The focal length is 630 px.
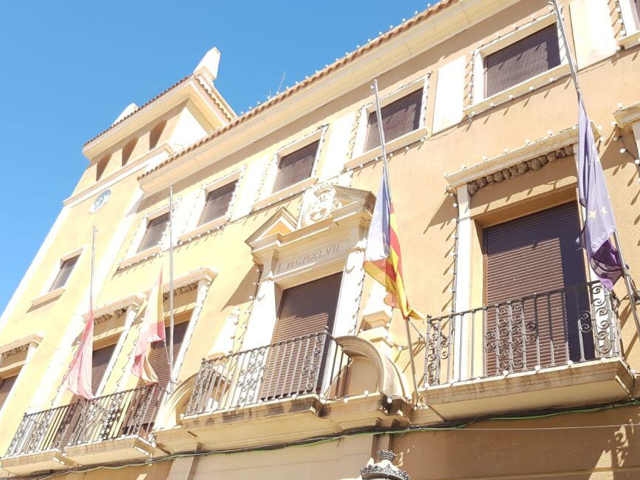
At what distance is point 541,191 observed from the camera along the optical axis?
6771 mm

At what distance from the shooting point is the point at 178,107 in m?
16.0

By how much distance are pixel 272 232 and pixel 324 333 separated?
114 inches

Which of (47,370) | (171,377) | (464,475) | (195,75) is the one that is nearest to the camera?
(464,475)

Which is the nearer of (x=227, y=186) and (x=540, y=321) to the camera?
(x=540, y=321)

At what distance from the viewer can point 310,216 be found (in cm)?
916

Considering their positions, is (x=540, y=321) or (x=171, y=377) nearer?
(x=540, y=321)

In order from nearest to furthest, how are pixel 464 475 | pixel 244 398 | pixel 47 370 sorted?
pixel 464 475 → pixel 244 398 → pixel 47 370

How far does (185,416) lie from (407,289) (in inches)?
116

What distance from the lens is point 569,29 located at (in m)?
8.30

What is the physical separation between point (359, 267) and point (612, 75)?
363 cm

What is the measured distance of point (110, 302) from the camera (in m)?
11.3

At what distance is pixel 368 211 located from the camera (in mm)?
8344

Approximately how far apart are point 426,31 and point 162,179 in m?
6.41

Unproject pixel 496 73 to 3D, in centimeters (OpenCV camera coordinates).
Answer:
(243, -230, 886)

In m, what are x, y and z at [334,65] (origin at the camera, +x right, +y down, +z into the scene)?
(0.24, -3.10, 11.29)

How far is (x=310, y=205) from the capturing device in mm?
9339

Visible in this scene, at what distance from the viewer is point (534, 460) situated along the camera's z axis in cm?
505

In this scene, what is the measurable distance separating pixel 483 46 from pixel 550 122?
2365 millimetres

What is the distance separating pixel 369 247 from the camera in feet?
21.1

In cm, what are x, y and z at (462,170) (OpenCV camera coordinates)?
(168, -81, 749)

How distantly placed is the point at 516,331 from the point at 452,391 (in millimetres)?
959

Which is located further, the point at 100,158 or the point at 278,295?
the point at 100,158
